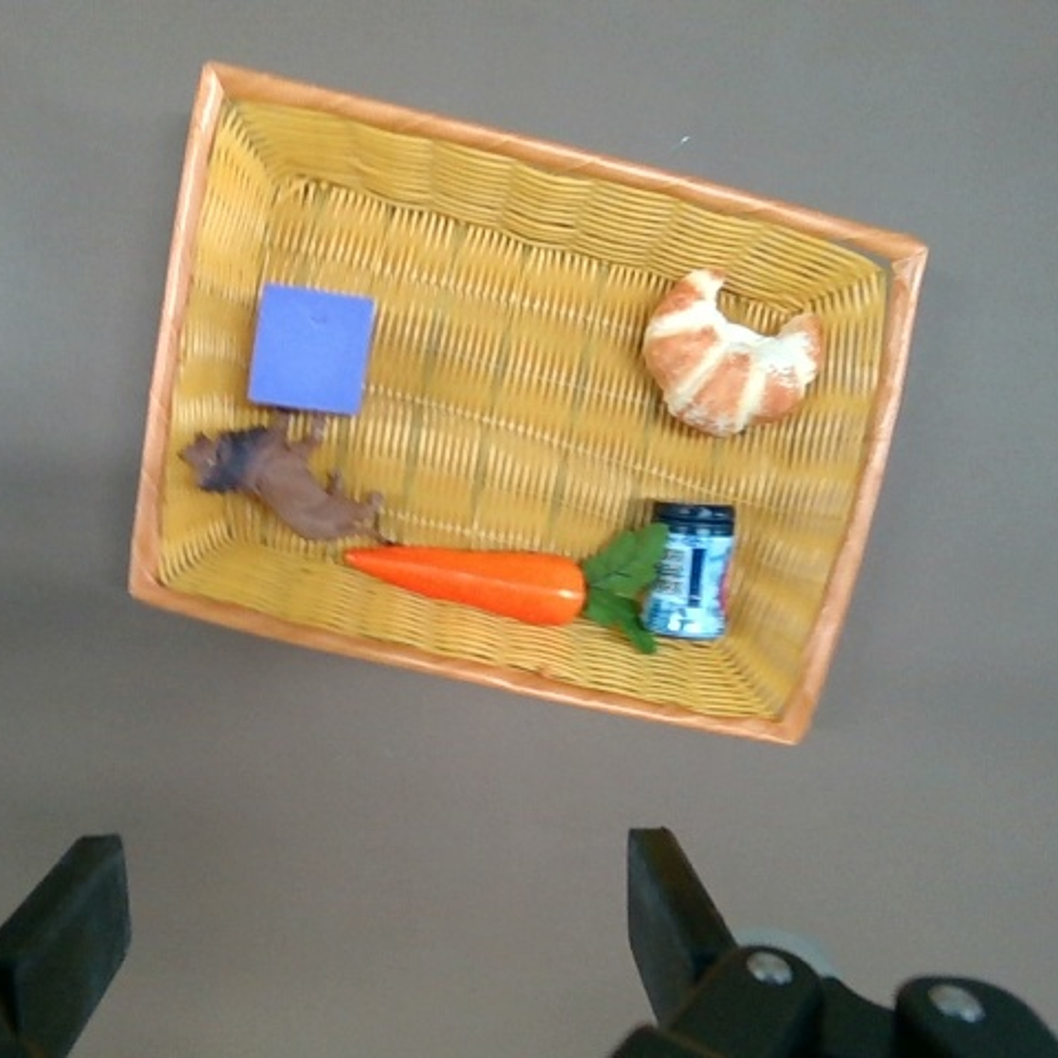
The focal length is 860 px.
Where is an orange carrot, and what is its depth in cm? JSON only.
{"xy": [527, 585], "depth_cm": 49.9}
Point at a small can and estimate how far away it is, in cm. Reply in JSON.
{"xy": [684, 607], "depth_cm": 49.0}
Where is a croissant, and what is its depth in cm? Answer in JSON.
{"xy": [728, 375], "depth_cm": 46.9}
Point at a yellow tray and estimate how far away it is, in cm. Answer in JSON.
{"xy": [516, 258], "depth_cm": 50.6}
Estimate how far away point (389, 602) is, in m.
0.50
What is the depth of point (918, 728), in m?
0.55
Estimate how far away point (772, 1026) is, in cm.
9.3
